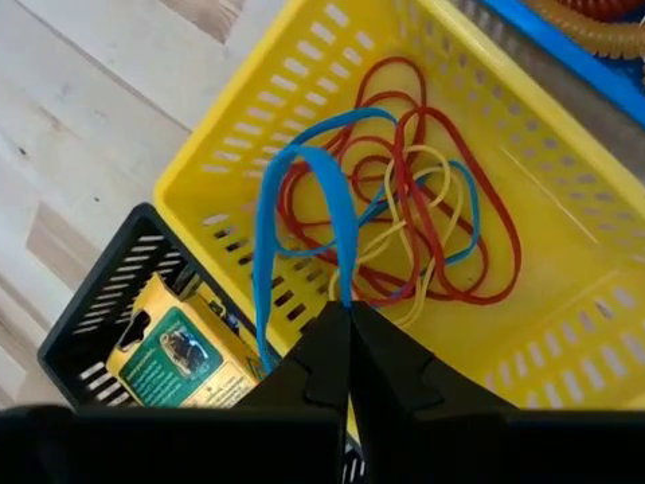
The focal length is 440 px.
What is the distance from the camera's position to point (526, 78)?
0.111 meters

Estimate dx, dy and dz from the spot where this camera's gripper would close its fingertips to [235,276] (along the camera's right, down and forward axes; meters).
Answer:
(-0.038, -0.006, 0.049)

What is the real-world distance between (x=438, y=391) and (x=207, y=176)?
0.130m

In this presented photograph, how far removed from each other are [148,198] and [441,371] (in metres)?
0.202

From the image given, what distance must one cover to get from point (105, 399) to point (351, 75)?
0.626 ft

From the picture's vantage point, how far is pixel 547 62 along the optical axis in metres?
0.159

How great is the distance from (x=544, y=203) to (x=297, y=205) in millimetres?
100

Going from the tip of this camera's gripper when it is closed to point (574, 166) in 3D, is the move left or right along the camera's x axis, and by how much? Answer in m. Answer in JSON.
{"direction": "right", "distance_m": 0.064}

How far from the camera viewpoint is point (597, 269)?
0.164 meters

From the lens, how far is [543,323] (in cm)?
17.3

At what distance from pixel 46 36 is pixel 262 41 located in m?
0.174

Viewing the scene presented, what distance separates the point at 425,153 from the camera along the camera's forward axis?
0.175 meters

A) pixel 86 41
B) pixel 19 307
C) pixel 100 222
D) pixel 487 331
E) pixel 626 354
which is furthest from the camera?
pixel 19 307

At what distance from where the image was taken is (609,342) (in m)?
0.146

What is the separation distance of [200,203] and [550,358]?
0.470 ft

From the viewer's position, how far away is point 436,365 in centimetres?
7.1

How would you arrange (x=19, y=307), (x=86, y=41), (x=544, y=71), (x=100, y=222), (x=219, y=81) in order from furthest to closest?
1. (x=19, y=307)
2. (x=100, y=222)
3. (x=86, y=41)
4. (x=219, y=81)
5. (x=544, y=71)

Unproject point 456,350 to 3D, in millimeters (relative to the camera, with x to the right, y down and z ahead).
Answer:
(57, 46, 188)

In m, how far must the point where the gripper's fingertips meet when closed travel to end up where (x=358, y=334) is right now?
0.025

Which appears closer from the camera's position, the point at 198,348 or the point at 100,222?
the point at 198,348

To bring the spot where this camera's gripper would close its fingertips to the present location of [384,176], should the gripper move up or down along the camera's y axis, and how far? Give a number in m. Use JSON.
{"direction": "up", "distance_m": 0.044}

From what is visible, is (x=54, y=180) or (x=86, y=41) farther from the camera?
(x=54, y=180)

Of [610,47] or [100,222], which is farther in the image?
[100,222]

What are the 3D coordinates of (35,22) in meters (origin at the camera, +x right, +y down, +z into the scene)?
(-0.159, -0.122, 0.234)

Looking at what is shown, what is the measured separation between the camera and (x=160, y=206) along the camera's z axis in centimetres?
15.9

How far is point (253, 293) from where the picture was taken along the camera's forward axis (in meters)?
0.157

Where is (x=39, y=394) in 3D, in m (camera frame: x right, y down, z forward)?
(-0.199, 0.107, 0.297)
